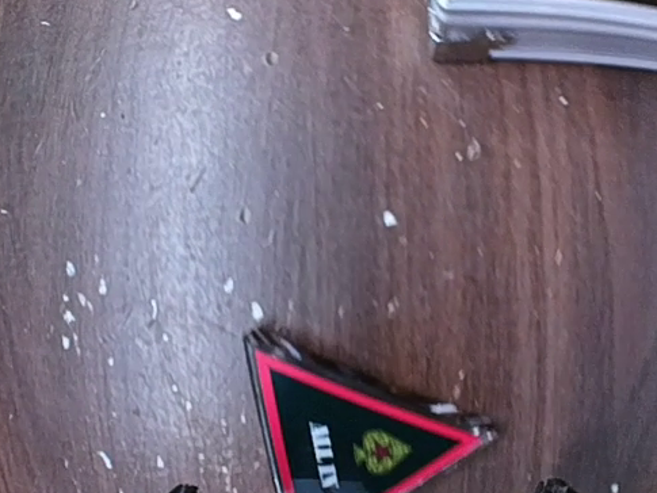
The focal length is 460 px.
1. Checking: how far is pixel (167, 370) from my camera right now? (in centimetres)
12.2 cm
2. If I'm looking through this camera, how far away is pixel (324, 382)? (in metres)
0.108 m
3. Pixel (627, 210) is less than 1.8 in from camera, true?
no
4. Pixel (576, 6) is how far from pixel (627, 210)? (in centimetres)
5.9 cm
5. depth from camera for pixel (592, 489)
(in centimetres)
10.9 cm
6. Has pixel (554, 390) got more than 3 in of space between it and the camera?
yes
